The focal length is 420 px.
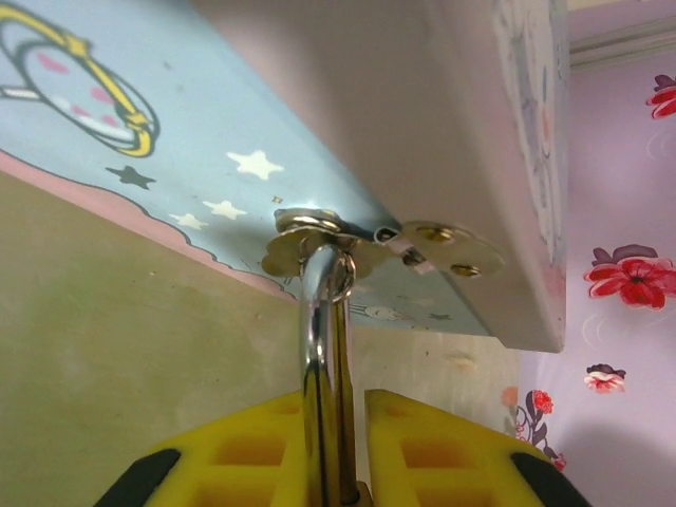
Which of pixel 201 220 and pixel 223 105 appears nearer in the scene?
pixel 223 105

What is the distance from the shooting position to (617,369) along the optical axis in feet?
1.738

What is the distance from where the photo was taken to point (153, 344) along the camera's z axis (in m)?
0.090

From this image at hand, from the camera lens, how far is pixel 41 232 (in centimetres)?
7.2

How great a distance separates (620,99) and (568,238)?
9.07 inches

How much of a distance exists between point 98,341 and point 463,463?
7.0cm

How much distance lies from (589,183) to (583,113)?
0.121 m

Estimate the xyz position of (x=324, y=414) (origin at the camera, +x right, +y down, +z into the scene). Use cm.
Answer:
(-0.2, 2.5, 6.4)

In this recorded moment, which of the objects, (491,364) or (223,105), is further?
(491,364)

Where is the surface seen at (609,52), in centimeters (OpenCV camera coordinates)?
(42.2, -31.1, 63.7)

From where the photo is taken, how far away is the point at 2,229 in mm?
67

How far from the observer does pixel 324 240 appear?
0.064 meters

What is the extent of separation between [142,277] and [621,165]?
69.4 cm

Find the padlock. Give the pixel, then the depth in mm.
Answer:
[323, 370], 63 mm

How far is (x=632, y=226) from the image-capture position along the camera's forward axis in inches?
22.39

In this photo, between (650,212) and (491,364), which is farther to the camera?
(650,212)

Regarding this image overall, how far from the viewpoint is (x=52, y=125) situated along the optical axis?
0.053 m

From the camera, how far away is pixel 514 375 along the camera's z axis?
49.8 cm
